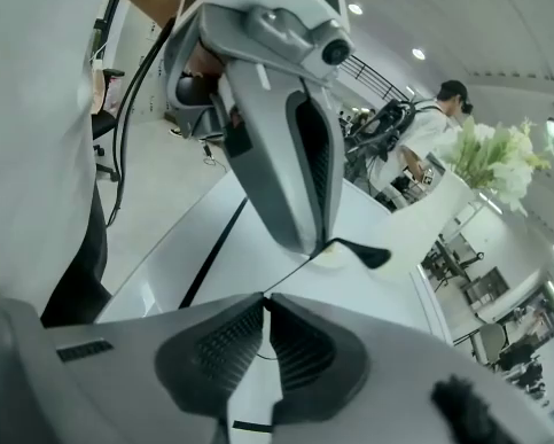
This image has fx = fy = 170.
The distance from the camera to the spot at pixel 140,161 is 123.3cm.
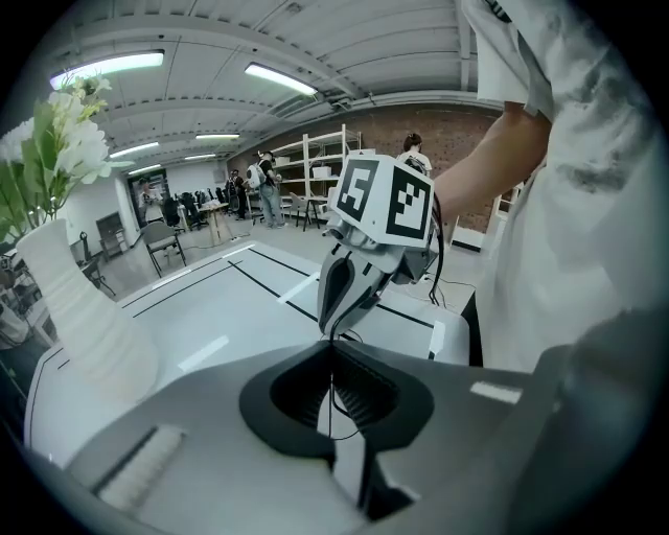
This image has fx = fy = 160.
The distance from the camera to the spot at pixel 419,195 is 11.7cm.
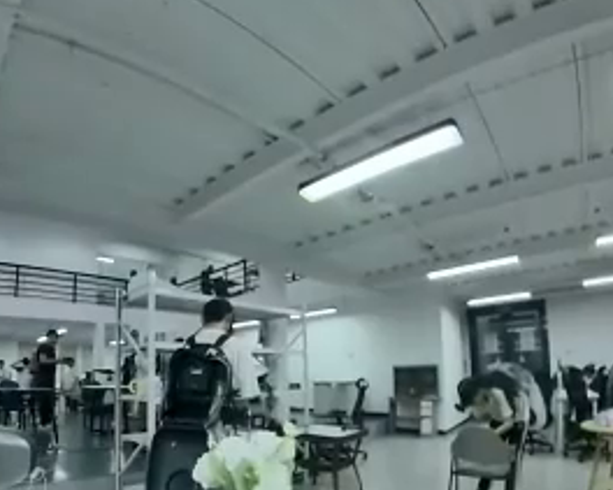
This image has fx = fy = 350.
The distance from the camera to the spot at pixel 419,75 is 215.3cm.
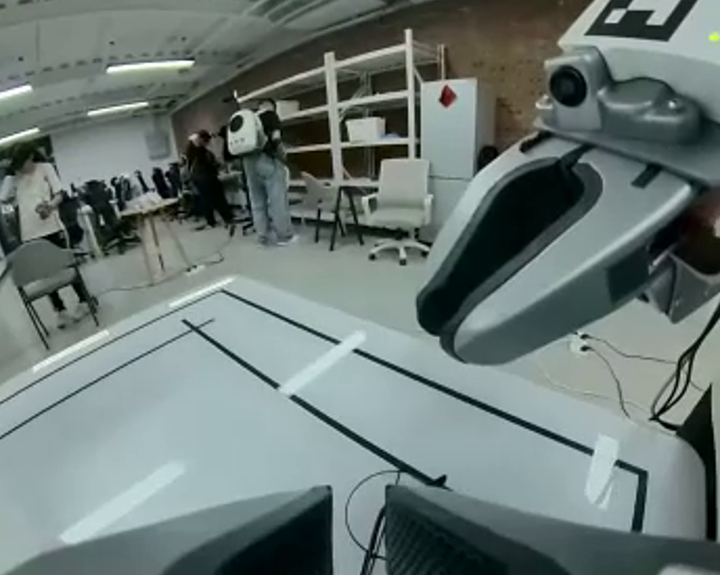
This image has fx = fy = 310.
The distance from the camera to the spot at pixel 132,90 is 463.4cm.
